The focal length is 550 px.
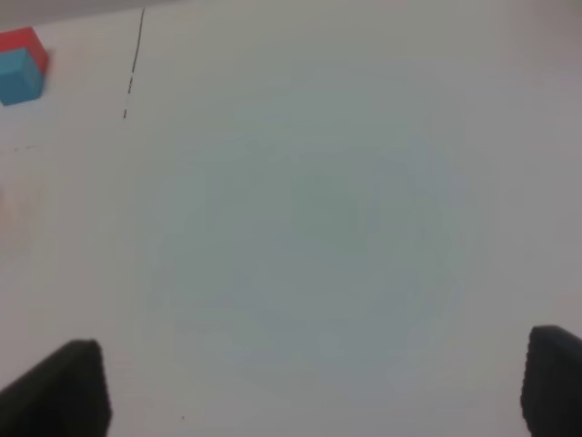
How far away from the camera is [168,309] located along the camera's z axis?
426 millimetres

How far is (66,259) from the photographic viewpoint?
46.7cm

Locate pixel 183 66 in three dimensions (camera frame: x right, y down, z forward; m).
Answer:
(-0.122, -0.170, 0.617)

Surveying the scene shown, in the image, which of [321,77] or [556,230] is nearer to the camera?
[556,230]

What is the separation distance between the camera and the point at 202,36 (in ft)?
2.128

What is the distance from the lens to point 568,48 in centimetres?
55.9

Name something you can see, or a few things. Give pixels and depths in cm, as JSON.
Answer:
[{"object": "template", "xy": [18, 65], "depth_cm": 58.8}]

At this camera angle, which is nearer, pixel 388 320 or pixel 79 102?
pixel 388 320

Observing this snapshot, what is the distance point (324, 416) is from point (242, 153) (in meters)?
0.257

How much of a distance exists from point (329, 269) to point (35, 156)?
1.060ft

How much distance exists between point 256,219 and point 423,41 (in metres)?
0.281

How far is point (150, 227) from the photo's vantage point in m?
0.479

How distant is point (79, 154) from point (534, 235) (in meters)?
0.417

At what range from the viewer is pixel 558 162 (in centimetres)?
46.7

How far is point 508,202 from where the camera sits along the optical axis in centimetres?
44.7

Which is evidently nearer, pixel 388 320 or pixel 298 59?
pixel 388 320

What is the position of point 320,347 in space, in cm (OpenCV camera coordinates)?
(1.9, 9.0, 39.2)

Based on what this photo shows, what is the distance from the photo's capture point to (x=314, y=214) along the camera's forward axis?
18.33 inches
